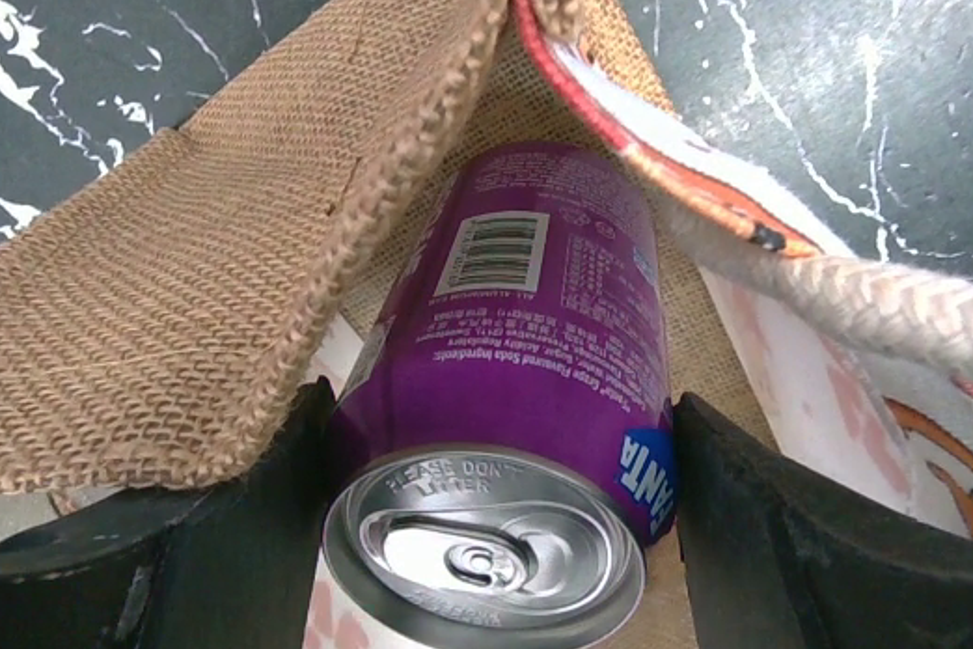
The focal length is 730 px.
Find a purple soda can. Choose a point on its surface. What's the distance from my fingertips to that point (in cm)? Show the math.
Where the fingertips would meet: pixel (501, 404), depth ≈ 14.9 cm
Purple soda can: pixel (500, 437), depth ≈ 10.8 cm
Forward = object depth - fingertip depth = 10.8 - 14.9 = -4.1 cm
Right of the fingertips ≈ 0.0 cm
Down from the fingertips ≈ 0.0 cm
Distance = sqrt(forward^2 + right^2 + down^2) = sqrt((-4.1)^2 + 0.0^2 + 0.0^2) = 4.1 cm
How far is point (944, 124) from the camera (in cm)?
21.8
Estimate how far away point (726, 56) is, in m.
0.210
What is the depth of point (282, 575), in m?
0.106
